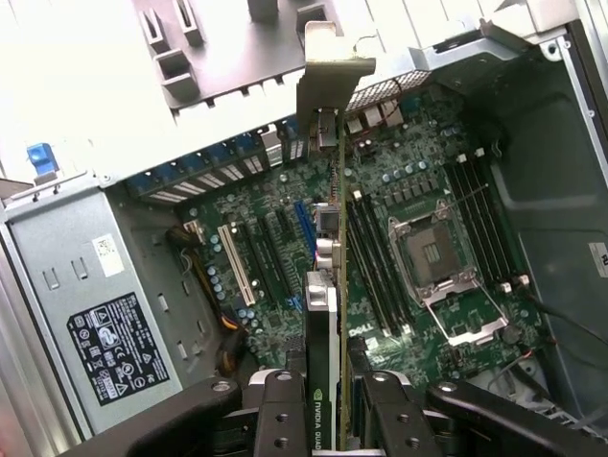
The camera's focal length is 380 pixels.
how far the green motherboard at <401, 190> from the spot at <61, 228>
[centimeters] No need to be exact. 31 cm
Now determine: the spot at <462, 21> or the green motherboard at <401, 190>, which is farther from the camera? The green motherboard at <401, 190>
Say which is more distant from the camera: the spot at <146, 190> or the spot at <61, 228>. The spot at <146, 190>
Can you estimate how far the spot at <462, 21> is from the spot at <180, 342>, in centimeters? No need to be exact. 31 cm
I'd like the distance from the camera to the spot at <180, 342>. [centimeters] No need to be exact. 28 cm
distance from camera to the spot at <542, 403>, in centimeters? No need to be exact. 42 cm
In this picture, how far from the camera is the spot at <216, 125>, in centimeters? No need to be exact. 25 cm
